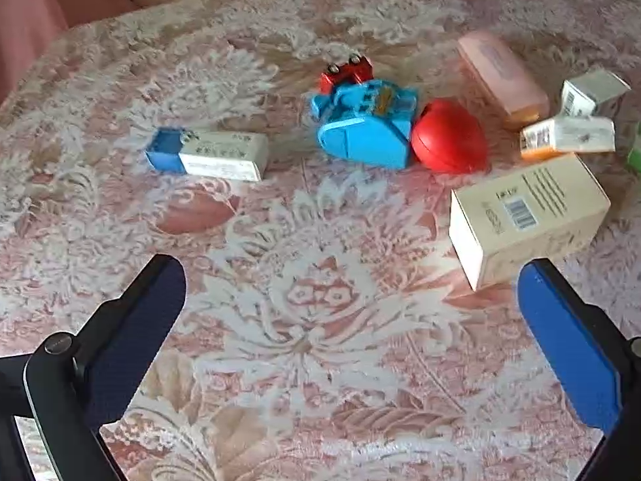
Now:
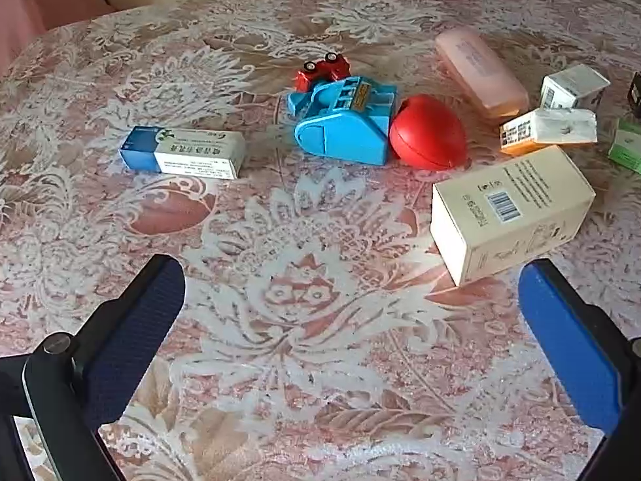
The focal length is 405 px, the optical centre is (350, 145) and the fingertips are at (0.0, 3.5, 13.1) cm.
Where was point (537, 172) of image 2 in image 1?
[554, 180]
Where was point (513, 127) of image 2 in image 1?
[533, 133]
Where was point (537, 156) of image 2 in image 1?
[555, 163]
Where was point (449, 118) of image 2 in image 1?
[470, 123]
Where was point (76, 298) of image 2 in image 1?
[102, 296]
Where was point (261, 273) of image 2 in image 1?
[284, 273]
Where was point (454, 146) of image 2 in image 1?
[475, 151]
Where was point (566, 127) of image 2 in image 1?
[584, 136]
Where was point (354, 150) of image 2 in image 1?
[376, 153]
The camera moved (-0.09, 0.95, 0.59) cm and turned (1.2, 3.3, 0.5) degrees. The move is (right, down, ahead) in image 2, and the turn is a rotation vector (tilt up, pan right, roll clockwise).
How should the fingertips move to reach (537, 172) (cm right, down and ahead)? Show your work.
Match in image 1: (554, 180)
Lens distortion: too large to triangulate
Estimated depth ~ 23.7 cm
Right of the camera ~ 11.9 cm
Down from the camera ~ 1.7 cm
Offset = (right, down, depth) - fingertips = (11.9, 1.7, 23.7) - (0.0, 3.5, 13.1) = (11.9, -1.8, 10.6) cm
Between the fingers? no
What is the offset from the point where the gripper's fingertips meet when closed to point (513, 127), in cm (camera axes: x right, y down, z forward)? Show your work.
Match in image 1: (533, 133)
Lens distortion: large, but it has little effect on this depth
With the camera's turn undone = (533, 133) rotated by (-1.2, -3.3, -0.5) degrees = (505, 140)
Parallax in y = 140 - 127 = 13 px
Pixels from centre = 140 - 145 = -5 px
Depth = (focal length * move down - pixels from centre * move ahead) / parallax = (405 * 0.95 - (-5) * 0.59) / 13 = (384.75 - (-2.95)) / 13 = 387.7 / 13 = 29.8 cm
Right of the camera ~ 12.8 cm
Down from the camera ~ -1.4 cm
Offset = (right, down, depth) - fingertips = (12.8, -1.4, 29.8) - (0.0, 3.5, 13.1) = (12.8, -4.9, 16.7) cm
Between the fingers? no
